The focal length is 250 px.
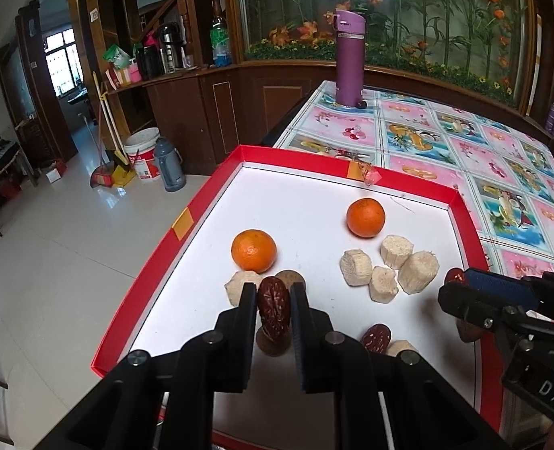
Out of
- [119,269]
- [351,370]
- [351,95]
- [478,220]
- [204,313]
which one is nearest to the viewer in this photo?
[351,370]

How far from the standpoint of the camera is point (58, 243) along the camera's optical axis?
4.032 ft

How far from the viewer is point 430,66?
3.026 ft

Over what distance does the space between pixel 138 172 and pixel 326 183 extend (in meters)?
1.73

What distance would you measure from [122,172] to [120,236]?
711 mm

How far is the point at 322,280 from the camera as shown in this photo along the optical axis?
17.3cm

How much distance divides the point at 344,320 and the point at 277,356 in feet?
0.16

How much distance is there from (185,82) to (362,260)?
1394 mm

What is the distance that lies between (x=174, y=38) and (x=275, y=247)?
171.9 centimetres

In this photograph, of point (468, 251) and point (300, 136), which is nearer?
point (468, 251)

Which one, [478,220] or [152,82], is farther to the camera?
[152,82]

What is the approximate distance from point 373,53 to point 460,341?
1.37m

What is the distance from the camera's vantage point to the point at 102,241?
122.4cm

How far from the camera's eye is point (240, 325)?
0.08 m

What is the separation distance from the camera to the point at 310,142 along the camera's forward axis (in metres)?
0.33

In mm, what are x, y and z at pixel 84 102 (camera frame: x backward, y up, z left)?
(-2618, 1936, 2975)

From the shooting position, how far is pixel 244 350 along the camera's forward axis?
72mm

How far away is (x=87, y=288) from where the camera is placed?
3.235 ft

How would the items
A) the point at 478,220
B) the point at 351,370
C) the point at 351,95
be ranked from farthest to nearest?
the point at 351,95 > the point at 478,220 > the point at 351,370

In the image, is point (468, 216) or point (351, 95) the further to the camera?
point (351, 95)

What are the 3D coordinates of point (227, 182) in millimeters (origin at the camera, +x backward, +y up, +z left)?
(-248, 43, 51)

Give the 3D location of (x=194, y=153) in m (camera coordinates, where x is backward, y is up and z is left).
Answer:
(-1.496, 0.463, 0.529)

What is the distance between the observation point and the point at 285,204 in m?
0.23
